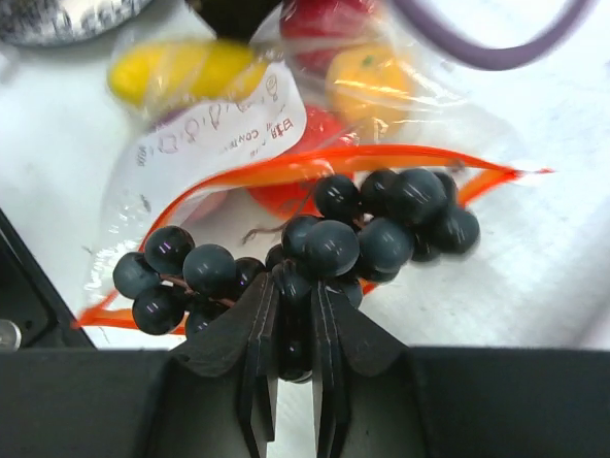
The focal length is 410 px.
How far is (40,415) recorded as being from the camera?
0.097 feet

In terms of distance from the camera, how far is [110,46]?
345 mm

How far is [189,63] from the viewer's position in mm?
274

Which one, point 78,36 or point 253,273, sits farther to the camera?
point 78,36

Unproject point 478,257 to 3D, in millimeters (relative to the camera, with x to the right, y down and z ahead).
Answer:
(123, 20, 288)

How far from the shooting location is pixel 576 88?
31.3cm

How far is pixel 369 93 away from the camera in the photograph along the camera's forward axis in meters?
0.275

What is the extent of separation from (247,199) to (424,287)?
14.0 cm

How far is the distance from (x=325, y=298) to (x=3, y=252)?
0.303 m

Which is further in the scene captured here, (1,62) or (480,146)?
(1,62)

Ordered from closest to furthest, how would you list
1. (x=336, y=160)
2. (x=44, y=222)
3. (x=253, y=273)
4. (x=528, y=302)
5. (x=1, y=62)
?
(x=253, y=273) < (x=336, y=160) < (x=528, y=302) < (x=44, y=222) < (x=1, y=62)

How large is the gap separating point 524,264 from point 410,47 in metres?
0.190

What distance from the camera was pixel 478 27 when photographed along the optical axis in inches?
12.98

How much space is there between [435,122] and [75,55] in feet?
1.016

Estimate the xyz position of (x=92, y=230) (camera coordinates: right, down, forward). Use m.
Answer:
(-0.164, 0.001, 0.309)

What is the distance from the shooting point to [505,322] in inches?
10.92

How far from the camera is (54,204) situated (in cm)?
31.5
